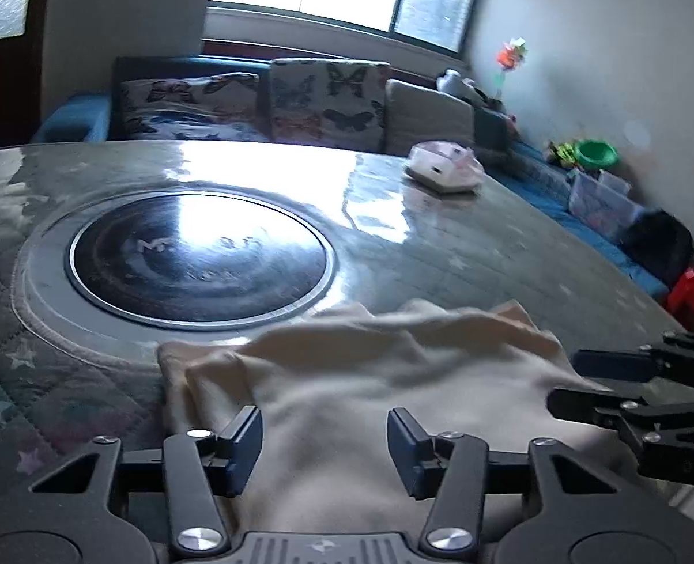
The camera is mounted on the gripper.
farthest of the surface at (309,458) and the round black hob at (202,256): round black hob at (202,256)
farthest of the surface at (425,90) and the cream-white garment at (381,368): surface at (425,90)
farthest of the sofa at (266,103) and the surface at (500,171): surface at (500,171)
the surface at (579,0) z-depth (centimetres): 204.4
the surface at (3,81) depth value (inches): 57.6
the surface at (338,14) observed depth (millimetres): 2624
